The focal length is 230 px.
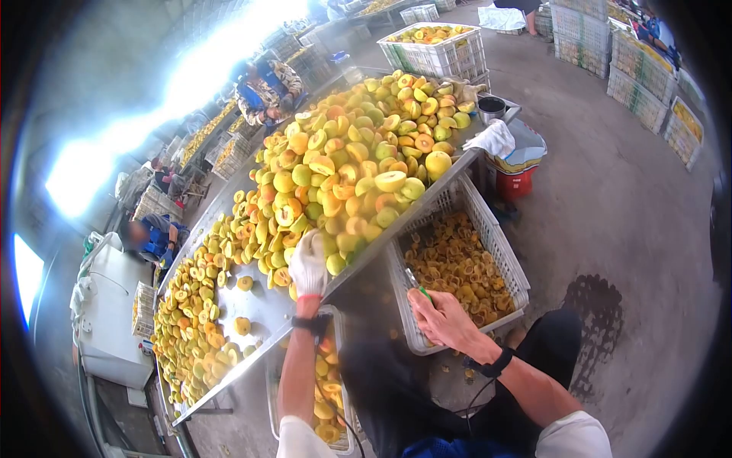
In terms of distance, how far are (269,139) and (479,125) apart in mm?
1078

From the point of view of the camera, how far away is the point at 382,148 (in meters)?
0.645

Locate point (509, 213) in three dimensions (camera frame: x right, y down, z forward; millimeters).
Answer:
(605, -75, 907)

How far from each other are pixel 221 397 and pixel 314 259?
160.6 cm

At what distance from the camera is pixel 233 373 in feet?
1.871

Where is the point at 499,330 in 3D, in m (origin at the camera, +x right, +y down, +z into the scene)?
(0.460, 0.363, 0.702)

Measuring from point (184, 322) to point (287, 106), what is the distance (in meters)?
1.390

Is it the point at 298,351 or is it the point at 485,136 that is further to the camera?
the point at 485,136

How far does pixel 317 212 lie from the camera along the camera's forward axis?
0.699m

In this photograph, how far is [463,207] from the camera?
0.931 metres

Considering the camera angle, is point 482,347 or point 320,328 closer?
point 482,347

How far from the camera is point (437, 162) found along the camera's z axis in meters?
0.583

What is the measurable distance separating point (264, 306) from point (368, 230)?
46.4cm

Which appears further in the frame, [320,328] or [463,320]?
[320,328]

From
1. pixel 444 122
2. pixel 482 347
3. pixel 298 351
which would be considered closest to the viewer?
pixel 482 347

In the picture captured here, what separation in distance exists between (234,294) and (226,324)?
0.132 metres

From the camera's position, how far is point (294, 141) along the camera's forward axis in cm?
68.3

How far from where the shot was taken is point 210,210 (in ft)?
4.123

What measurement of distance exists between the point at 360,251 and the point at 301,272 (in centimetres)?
16.7

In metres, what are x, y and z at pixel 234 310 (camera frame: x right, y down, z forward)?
(-0.551, 0.316, 0.773)

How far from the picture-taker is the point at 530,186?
0.857m

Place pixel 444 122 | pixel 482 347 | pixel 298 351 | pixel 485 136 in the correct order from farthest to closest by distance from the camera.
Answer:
1. pixel 444 122
2. pixel 485 136
3. pixel 298 351
4. pixel 482 347

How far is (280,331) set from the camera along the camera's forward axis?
1.870 ft
